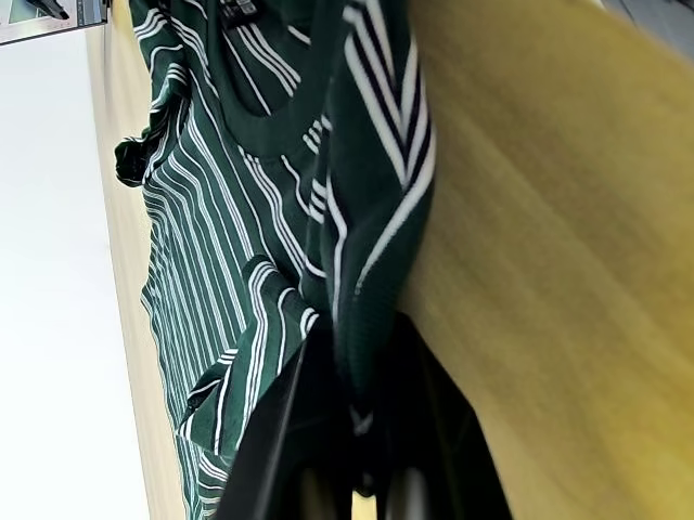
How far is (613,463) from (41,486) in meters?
0.993

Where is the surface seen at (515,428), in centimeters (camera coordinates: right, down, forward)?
(4.3, 3.9, 8.7)

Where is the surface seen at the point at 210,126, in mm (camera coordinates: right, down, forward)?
(-80, -88, 185)

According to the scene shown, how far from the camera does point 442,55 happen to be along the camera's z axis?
88mm

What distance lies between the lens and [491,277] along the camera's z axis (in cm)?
8.6

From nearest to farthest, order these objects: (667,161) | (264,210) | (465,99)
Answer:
1. (667,161)
2. (465,99)
3. (264,210)

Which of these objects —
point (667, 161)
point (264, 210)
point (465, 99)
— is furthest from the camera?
point (264, 210)

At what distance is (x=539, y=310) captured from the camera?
0.079m

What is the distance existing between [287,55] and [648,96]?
11.4 centimetres

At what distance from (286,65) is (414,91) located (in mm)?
72

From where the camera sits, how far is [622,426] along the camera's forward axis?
0.070 m

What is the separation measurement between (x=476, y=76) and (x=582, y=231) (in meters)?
0.046

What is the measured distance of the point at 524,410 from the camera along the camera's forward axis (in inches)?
3.34

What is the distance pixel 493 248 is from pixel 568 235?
0.016 meters

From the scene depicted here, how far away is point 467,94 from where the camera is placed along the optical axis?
8.4 centimetres

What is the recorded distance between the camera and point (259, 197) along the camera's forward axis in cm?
15.0

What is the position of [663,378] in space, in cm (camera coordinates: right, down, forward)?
(6.1, 1.9, 6.4)

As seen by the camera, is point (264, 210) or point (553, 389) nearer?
point (553, 389)

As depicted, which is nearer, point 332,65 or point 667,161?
point 667,161

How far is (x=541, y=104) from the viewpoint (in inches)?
2.92

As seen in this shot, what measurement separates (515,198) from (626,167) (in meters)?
0.021

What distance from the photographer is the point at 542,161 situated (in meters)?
0.075

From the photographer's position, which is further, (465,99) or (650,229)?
(465,99)
